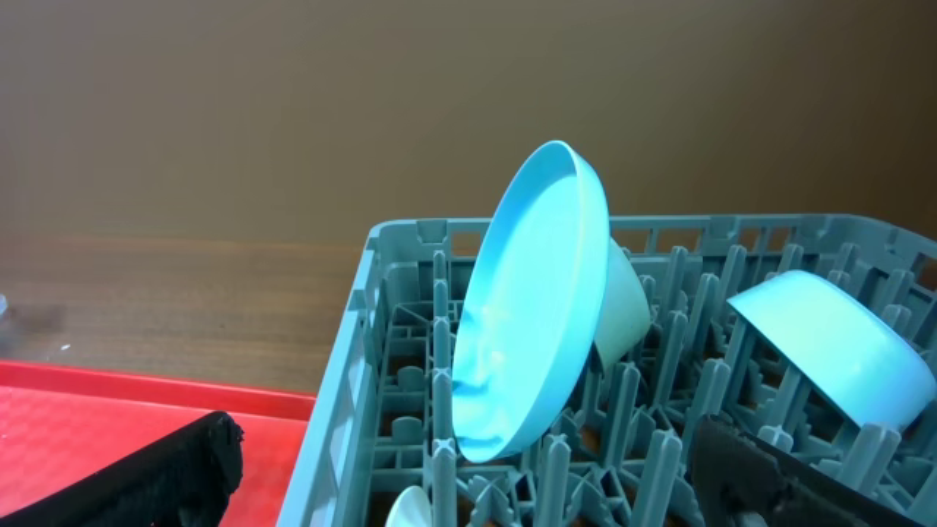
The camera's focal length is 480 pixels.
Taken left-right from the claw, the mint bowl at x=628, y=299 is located 4.2 inches to the right.
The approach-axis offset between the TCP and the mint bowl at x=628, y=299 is 8.0 inches.
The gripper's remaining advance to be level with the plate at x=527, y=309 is 8.1 inches.
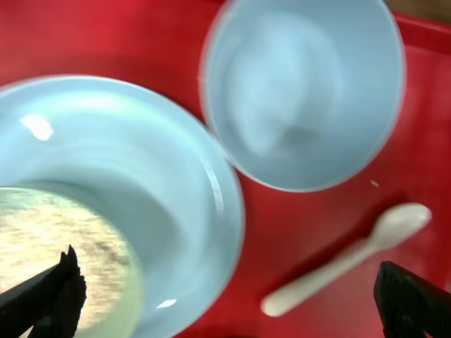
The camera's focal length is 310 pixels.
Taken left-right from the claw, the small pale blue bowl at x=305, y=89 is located 2.1 inches to the right.
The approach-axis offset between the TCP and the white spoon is 5.0 inches.
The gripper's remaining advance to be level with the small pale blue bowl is 5.8 inches.
